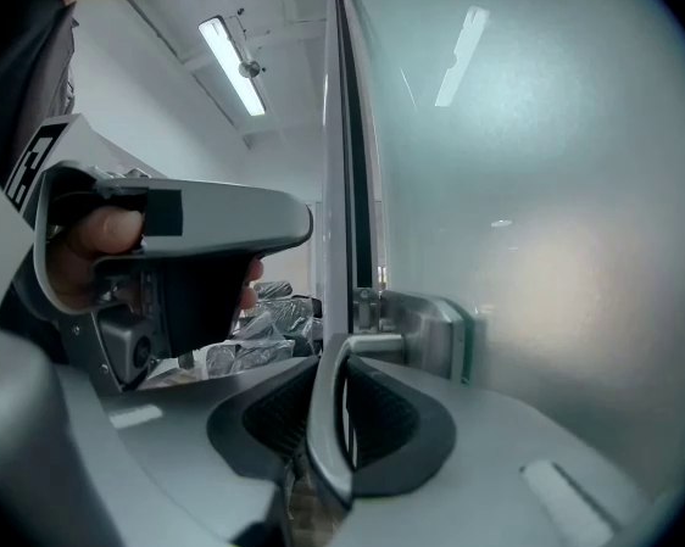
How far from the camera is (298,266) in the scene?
10.453ft

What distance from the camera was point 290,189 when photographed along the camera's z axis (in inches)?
117.37

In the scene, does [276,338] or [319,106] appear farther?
[319,106]

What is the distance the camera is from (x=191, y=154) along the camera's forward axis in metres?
1.854

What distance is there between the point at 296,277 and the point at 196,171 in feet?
7.708

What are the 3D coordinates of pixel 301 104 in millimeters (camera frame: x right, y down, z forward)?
(-614, -2592, 2160)

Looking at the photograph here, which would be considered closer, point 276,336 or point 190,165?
point 276,336

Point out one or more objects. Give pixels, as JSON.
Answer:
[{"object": "metal lock plate", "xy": [432, 333]}]

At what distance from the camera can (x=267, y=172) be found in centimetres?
295.4

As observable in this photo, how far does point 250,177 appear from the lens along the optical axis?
9.717 ft

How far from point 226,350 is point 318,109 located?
334.9cm

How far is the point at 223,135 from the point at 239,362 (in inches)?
134.09

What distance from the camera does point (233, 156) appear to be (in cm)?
266.7

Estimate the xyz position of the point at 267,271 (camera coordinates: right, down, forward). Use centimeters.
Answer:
(-135.0, -4.1, 316.8)

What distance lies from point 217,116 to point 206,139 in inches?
18.08

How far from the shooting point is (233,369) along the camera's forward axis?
3.131 ft

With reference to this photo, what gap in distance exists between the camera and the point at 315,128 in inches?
106.30
